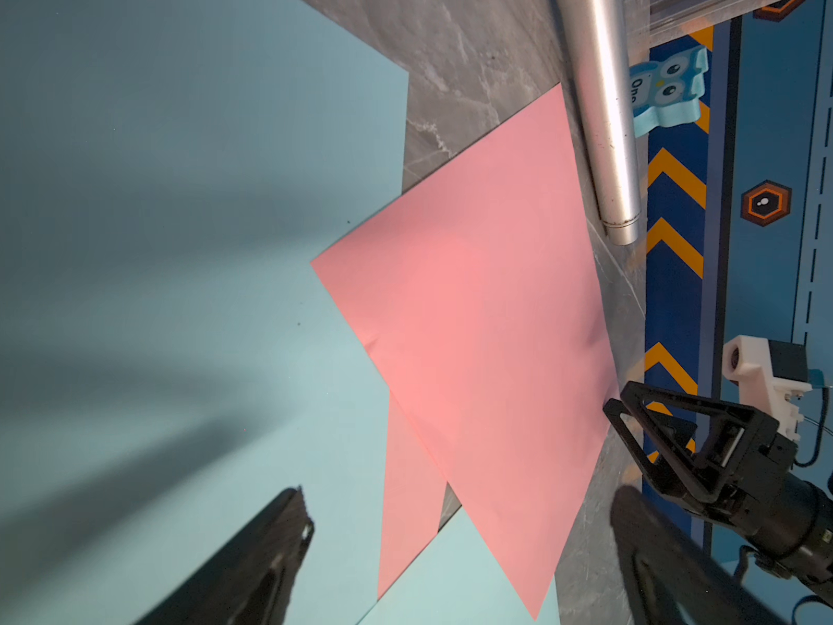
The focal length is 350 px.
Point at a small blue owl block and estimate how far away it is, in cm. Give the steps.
Position in the image: (665, 85)
Edges: (662, 61), (679, 124)
Span in the image = √((679 − 662)² + (124 − 61)²) = 65 px
Actual span ≈ 4.9 cm
Distance = focal length × actual span ÷ span in the image = 350 × 4.9 ÷ 65 = 26.4 cm
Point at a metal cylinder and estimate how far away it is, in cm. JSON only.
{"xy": [603, 98], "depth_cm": 23.5}
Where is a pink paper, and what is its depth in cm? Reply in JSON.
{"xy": [415, 481], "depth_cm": 16.2}
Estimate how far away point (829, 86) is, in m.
0.355
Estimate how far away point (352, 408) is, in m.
0.135
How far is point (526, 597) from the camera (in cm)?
25.3
